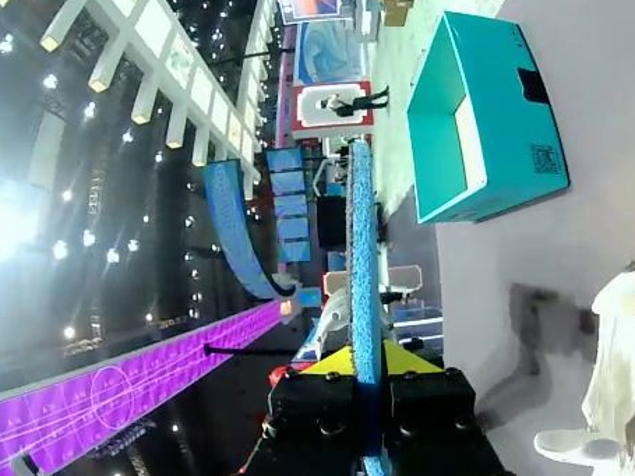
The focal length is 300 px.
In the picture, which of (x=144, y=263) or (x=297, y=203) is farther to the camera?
(x=297, y=203)

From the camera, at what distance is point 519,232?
43.6cm

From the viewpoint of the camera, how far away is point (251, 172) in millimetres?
8545

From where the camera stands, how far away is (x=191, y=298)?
7.505 metres

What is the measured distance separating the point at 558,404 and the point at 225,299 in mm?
9165

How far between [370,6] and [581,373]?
5204 mm

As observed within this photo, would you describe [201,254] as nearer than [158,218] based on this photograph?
No

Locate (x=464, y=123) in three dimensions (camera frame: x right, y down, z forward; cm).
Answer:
(34.9, -28.5, 62.2)

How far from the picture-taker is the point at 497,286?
0.534 meters

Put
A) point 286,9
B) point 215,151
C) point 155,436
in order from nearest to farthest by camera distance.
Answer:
point 155,436, point 286,9, point 215,151

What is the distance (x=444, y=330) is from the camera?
3.106 ft

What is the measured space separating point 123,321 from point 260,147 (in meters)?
6.181

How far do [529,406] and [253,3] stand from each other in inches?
427.32

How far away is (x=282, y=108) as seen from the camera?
832.1 centimetres

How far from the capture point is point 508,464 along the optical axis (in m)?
0.411

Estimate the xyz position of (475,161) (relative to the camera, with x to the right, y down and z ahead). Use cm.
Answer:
(35.4, -17.9, 59.1)

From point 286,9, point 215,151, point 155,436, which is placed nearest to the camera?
point 155,436

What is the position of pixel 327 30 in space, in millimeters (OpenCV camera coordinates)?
(1, -5668, 6686)

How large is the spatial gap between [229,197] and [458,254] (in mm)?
7736

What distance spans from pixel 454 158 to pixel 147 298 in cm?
707.7

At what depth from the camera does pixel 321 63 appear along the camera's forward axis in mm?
7152

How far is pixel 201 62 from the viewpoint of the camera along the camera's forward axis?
263.57 inches

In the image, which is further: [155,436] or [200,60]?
[200,60]
